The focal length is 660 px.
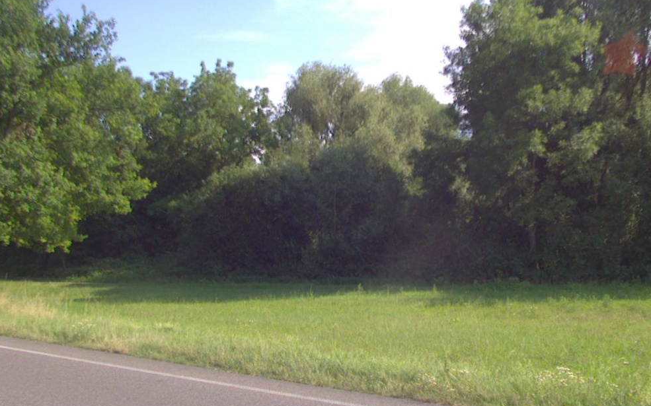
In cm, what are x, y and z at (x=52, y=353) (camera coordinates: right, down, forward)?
(-488, 262, 1160)

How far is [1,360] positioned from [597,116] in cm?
3327

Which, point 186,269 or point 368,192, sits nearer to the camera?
point 368,192

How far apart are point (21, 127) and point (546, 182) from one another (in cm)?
2594

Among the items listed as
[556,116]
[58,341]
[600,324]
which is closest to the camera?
[58,341]

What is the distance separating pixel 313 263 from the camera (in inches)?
1627

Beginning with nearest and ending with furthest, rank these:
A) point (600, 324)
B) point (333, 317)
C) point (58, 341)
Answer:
point (58, 341)
point (600, 324)
point (333, 317)

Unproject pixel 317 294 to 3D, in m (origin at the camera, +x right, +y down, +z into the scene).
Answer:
(-0.40, 4.57, 33.31)

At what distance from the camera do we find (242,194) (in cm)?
4514

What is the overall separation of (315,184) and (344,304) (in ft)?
46.2

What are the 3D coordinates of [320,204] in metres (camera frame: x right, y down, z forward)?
(-0.30, 0.13, 40.77)

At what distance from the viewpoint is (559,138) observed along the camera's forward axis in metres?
34.5

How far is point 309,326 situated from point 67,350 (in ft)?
27.6

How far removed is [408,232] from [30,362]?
3087 centimetres

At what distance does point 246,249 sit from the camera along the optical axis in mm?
45130

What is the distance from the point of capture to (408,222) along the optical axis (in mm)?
39819

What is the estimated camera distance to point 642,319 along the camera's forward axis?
18.9 metres

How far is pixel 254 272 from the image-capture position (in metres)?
44.5

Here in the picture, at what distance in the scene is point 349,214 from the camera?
138 ft

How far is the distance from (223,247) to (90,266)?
1906 cm

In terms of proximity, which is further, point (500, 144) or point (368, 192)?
point (368, 192)

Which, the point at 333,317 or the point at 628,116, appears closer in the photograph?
the point at 333,317

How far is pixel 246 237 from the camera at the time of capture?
46.7 m
